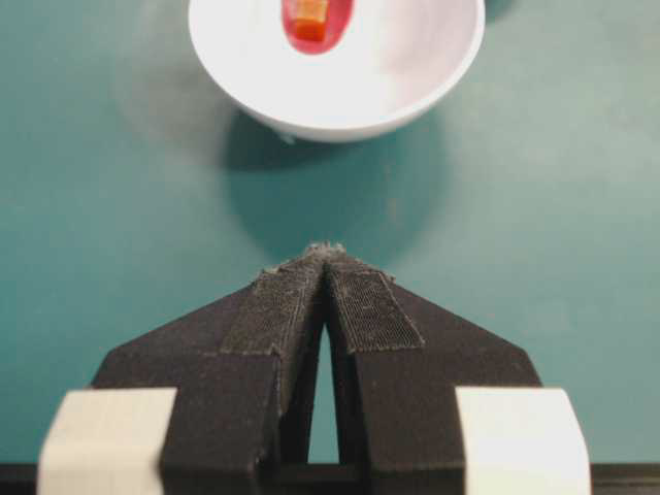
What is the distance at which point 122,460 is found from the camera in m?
0.071

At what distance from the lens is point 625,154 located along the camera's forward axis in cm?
33.4

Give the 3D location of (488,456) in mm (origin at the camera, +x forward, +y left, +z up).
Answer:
(69, -18, -23)

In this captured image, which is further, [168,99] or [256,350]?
[168,99]

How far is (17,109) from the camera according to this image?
357 millimetres

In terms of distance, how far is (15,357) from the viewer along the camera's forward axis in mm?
280

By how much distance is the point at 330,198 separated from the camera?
1.056 ft

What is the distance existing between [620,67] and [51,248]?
12.51 inches

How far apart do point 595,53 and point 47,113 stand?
308 millimetres

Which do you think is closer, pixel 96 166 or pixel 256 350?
pixel 256 350

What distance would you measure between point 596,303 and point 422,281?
0.253ft

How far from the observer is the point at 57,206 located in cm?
32.2

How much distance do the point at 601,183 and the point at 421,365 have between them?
27.7cm

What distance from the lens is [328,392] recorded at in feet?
0.885

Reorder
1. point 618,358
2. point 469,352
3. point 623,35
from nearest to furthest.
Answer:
point 469,352
point 618,358
point 623,35

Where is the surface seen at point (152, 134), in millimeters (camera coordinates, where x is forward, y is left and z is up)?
(346, 88, 57)

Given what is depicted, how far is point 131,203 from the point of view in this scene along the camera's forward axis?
32.2 centimetres

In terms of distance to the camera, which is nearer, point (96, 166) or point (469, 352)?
point (469, 352)

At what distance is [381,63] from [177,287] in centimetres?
16.1

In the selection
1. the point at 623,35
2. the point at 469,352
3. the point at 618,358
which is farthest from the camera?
the point at 623,35

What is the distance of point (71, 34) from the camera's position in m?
0.388

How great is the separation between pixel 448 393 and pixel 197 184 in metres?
0.265

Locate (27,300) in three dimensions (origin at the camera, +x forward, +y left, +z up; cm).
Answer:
(29.5, 13.1, -2.6)
